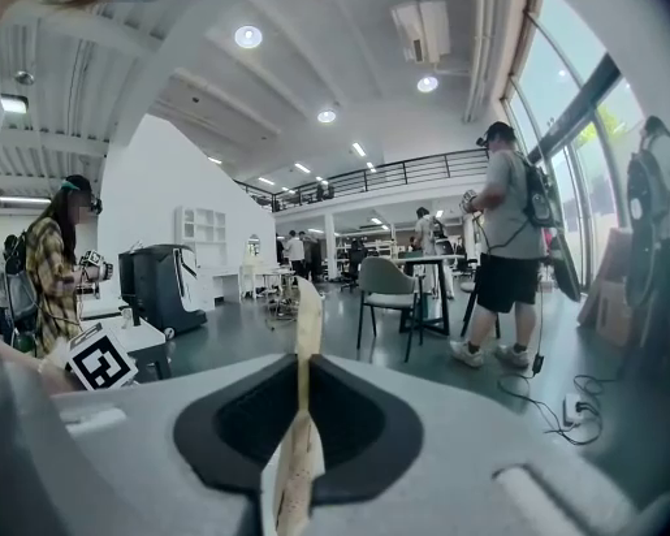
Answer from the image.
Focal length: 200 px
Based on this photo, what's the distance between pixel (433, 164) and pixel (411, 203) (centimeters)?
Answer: approximately 137.3 centimeters
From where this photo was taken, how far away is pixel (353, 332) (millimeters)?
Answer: approximately 2093 millimeters
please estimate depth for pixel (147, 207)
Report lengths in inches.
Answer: approximately 84.4 inches
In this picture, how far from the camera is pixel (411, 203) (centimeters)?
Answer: approximately 596.9 centimeters
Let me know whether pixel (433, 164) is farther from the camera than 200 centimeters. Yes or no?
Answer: yes
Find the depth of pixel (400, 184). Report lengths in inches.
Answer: approximately 228.1 inches
